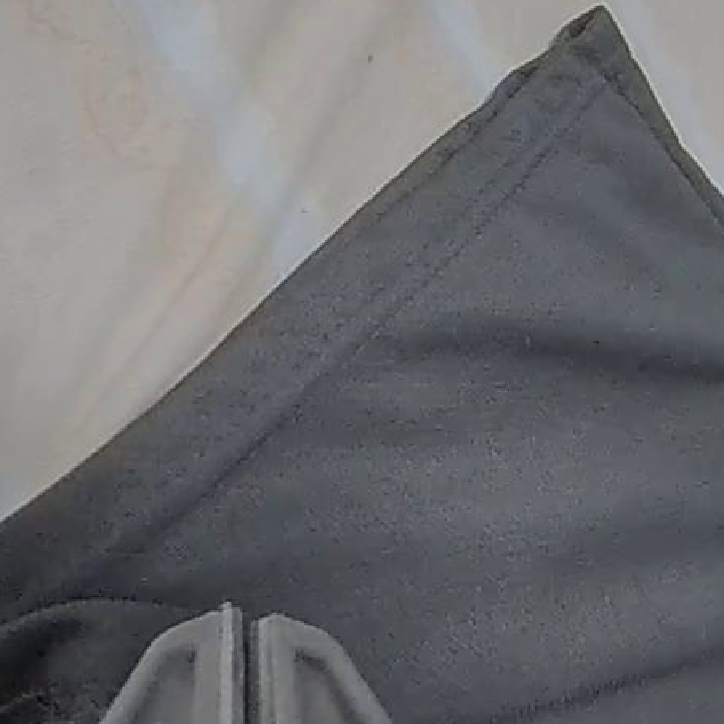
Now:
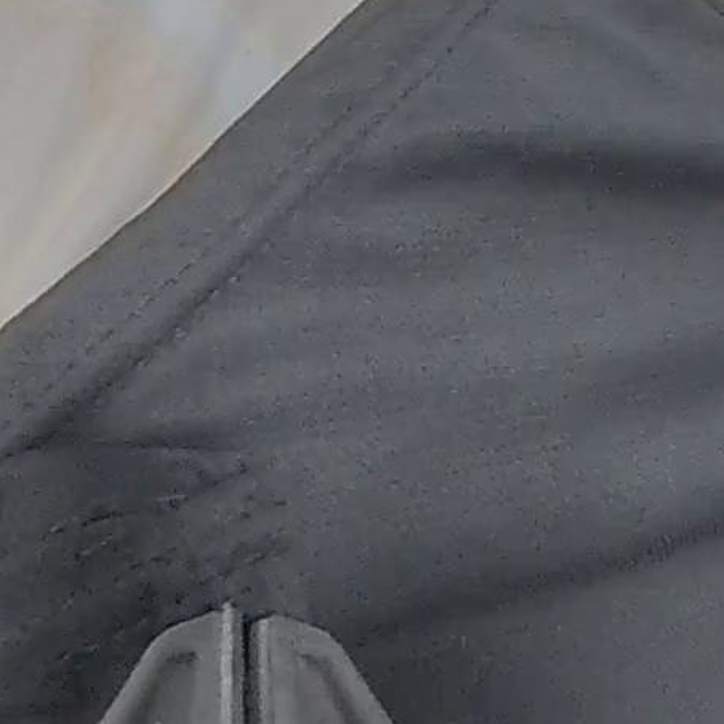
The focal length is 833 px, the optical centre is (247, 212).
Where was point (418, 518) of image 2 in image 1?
[397, 661]
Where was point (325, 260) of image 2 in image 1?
[348, 424]
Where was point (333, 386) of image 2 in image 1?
[342, 541]
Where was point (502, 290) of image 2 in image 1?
[491, 462]
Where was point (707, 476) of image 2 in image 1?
[635, 635]
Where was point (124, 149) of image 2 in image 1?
[184, 300]
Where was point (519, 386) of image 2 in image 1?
[494, 550]
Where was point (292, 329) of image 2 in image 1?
[313, 487]
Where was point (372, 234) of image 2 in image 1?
[390, 403]
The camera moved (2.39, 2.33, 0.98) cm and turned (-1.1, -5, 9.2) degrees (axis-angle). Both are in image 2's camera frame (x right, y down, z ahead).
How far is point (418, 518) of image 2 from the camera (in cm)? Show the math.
Match in image 1: (397, 661)
Lens distortion: too large to triangulate
Depth ≈ 12.6 cm
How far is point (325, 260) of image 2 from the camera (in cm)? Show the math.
Match in image 1: (348, 424)
Lens distortion: small
Corrected for the turn = (348, 424) rotated by (1.1, 5, -9.2) degrees = (454, 385)
Shift in x = 454 − 325 = 129 px
Pixels from centre = 454 − 247 = 207 px
Depth = (focal length × move right − pixels from centre × move ahead) / shift = (833 × 2.39 − 207 × 0.98) / 129 = (1990.87 − 202.86) / 129 = 1788.01 / 129 = 13.9 cm
